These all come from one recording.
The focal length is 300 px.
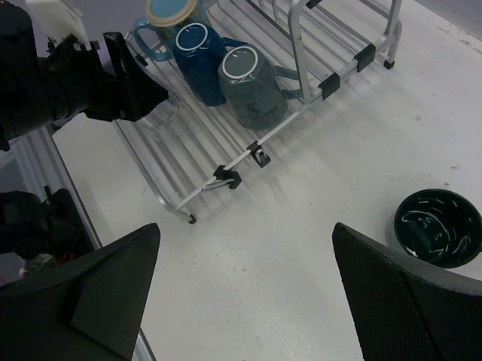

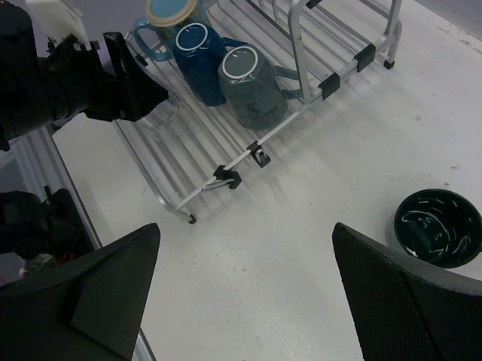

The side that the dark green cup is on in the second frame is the right.
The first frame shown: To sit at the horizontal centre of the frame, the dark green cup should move left.
